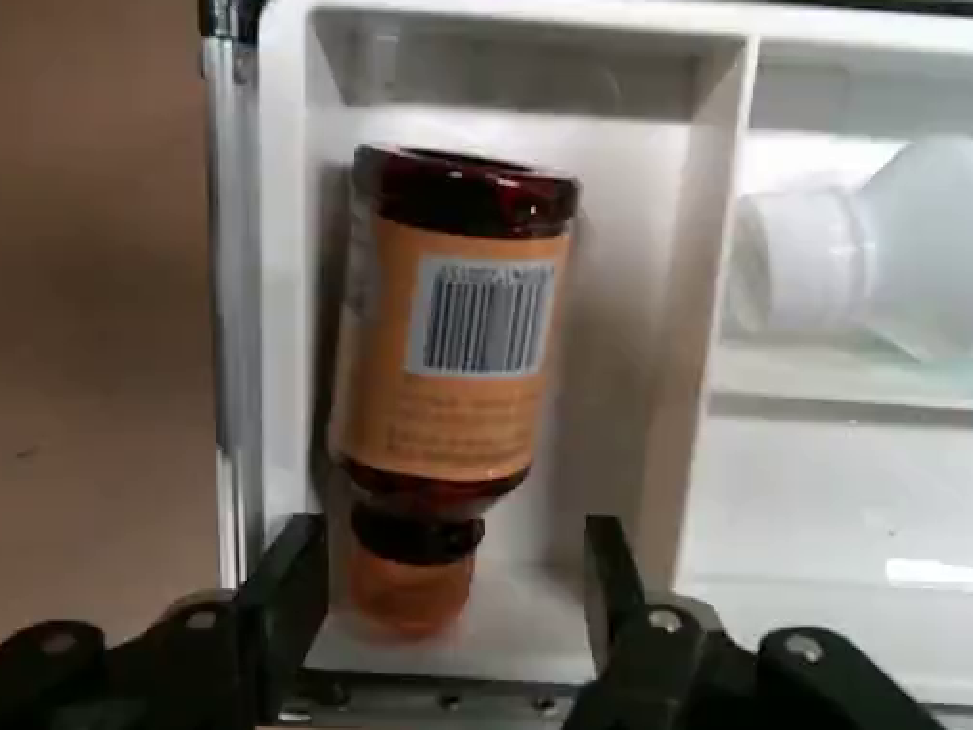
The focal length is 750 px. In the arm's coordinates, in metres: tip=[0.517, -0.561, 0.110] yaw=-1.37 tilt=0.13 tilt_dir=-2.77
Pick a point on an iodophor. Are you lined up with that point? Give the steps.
Iodophor: pixel (451, 357)
Going straight down, the gripper lands at: (456, 548)
Error right in the image ≈ 0.001 m
Error up in the image ≈ 0.047 m
Image right, in the arm's axes = (cos(yaw), sin(yaw)) = (cos(-1.37), sin(-1.37)) = (0.199, -0.980)
Image up, in the arm's axes = (-sin(yaw), cos(yaw)) = (0.980, 0.199)
Move = error right · image right + error up · image up = 0.001 · (0.199, -0.980) + 0.047 · (0.980, 0.199) = (0.046, 0.008) m
Target = tip + move = (0.517, -0.561) + (0.046, 0.008) = (0.563, -0.553) m
Length of the move = √(0.046² + 0.008²) = 0.047 m
Lined up (within 0.02 m)? 0.047 ≥ 0.02, so no
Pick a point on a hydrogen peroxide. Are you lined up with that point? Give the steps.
Hydrogen peroxide: pixel (943, 248)
Going straight down, the gripper lands at: (456, 548)
Error right in the image ≈ 0.091 m
Error up in the image ≈ 0.064 m
Image right, in the arm's axes = (cos(yaw), sin(yaw)) = (cos(-1.37), sin(-1.37)) = (0.199, -0.980)
Image up, in the arm's axes = (-sin(yaw), cos(yaw)) = (0.980, 0.199)
Move = error right · image right + error up · image up = 0.091 · (0.199, -0.980) + 0.064 · (0.980, 0.199) = (0.081, -0.076) m
Target = tip + move = (0.517, -0.561) + (0.081, -0.076) = (0.598, -0.637) m
Length of the move = √(0.081² + (-0.076)²) = 0.111 m
Lined up (within 0.02 m)? 0.111 ≥ 0.02, so no
